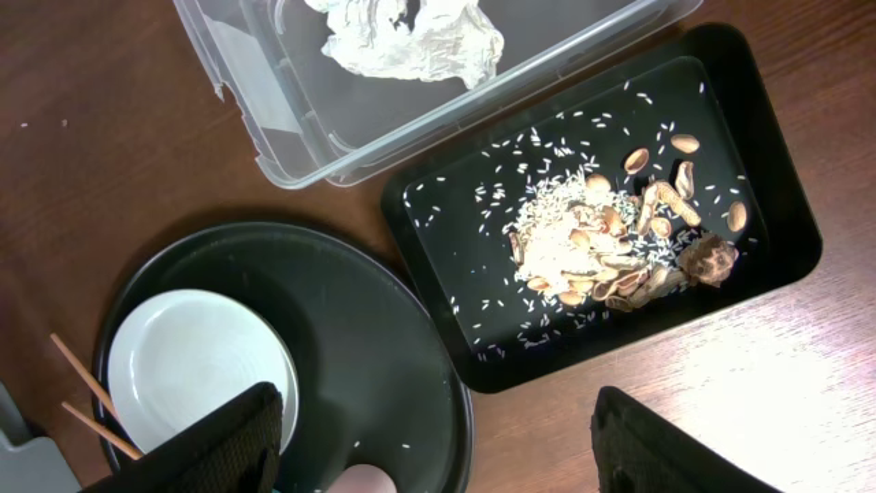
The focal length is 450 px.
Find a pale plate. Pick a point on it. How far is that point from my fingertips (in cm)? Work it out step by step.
Where the fingertips would meet: pixel (433, 408), depth ≈ 9.5 cm
Pale plate: pixel (196, 349), depth ≈ 41.4 cm
Ahead = object depth - fingertip depth = 41.4 - 9.5 = 31.9 cm
Right of the fingertips ≈ -22.3 cm
Down from the fingertips ≈ 6.3 cm
Total distance = sqrt(ahead^2 + right^2 + down^2) = sqrt(31.9^2 + (-22.3)^2 + 6.3^2) = 39.4 cm
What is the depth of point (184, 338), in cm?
41.4
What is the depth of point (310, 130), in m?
0.37
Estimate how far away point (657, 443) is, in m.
0.07
